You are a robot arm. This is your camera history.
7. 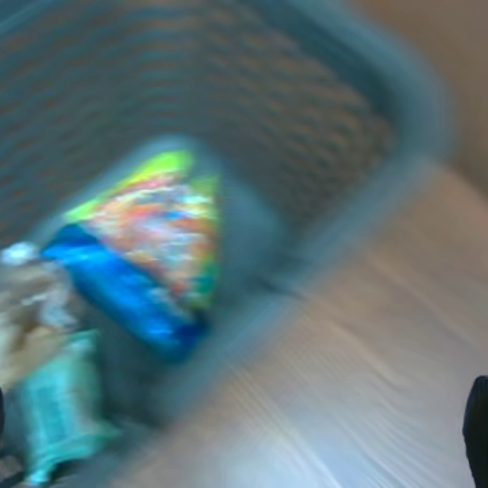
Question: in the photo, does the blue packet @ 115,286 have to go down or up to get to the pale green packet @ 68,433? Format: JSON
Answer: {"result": "down"}

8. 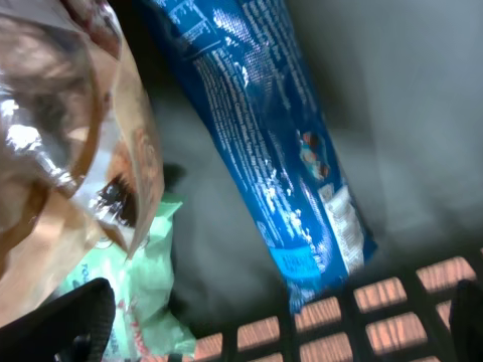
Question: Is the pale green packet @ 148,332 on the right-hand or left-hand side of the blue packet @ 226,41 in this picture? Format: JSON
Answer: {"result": "left"}

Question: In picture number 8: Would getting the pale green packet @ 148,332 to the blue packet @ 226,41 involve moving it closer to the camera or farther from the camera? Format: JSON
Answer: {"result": "closer"}

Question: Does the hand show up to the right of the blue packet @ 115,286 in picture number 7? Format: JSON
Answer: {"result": true}

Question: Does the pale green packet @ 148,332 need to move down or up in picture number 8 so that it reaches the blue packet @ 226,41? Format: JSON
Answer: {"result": "up"}

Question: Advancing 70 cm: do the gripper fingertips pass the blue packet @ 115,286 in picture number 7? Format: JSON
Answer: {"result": true}

